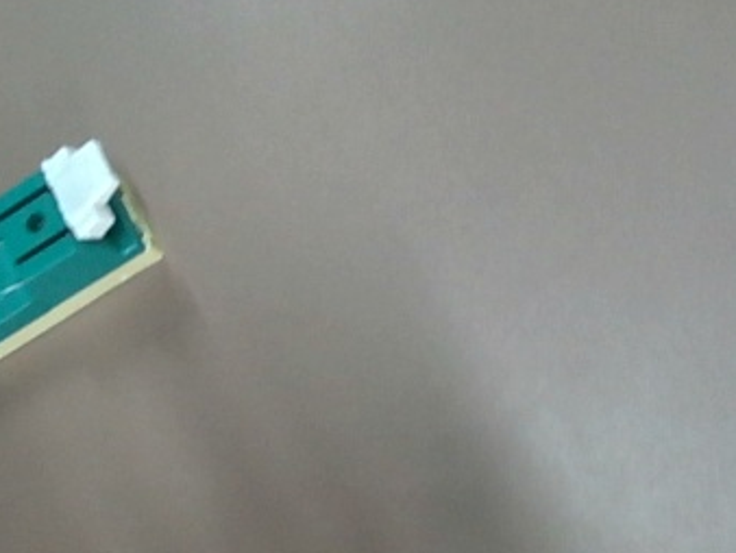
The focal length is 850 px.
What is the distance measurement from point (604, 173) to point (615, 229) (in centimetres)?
2.5

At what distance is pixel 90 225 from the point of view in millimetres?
338

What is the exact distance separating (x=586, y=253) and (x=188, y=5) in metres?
0.219

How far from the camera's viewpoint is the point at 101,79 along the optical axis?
0.410m

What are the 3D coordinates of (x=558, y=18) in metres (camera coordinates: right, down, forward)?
(0.082, -0.110, 0.377)

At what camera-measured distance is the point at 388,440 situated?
349mm

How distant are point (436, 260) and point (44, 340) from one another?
184mm

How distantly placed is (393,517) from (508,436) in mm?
58

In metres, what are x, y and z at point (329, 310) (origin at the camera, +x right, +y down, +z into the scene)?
(-0.017, 0.015, 0.366)

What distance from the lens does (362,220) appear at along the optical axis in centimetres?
37.2

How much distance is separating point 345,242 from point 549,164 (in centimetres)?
9.3

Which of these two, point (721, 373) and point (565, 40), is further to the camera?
point (565, 40)

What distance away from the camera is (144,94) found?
404mm

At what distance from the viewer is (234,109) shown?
0.394m

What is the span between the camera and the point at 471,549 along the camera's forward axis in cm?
33.3

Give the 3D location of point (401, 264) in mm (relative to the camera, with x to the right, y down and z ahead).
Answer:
(14, -4, 365)

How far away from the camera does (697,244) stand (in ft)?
1.134

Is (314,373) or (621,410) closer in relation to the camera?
(621,410)

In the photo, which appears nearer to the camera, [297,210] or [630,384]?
[630,384]

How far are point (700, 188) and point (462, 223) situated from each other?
0.318 feet

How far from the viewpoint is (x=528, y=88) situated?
1.222 feet
